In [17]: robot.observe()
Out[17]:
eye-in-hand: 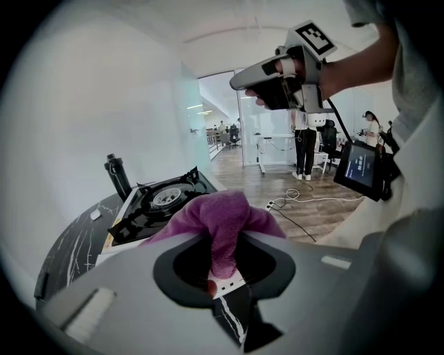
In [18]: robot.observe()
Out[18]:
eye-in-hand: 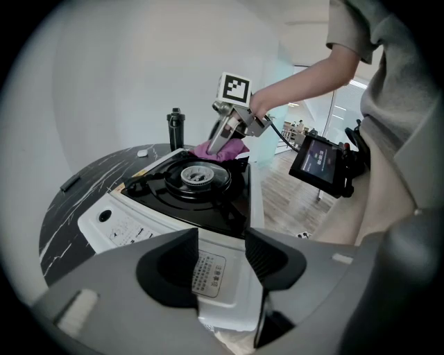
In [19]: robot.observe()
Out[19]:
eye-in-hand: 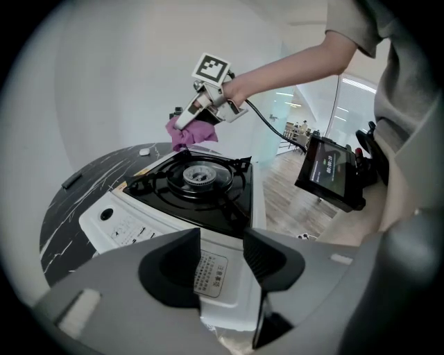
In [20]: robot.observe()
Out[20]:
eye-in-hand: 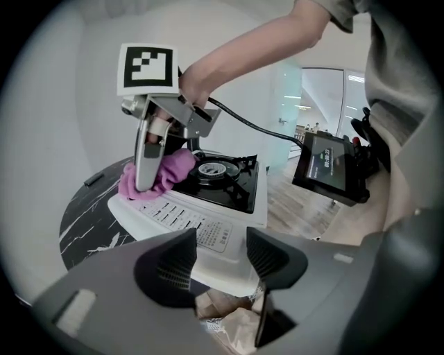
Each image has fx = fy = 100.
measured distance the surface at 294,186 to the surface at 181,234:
2.194 m
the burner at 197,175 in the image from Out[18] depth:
0.218 m
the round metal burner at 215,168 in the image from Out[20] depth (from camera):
0.267 m
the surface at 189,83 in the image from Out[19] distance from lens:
0.687 m
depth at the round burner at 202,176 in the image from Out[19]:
0.216 m
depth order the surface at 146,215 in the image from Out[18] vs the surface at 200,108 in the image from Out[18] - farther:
The surface at 200,108 in the image from Out[18]
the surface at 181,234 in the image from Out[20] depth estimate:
0.077 m
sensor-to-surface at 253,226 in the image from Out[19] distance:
0.125 m
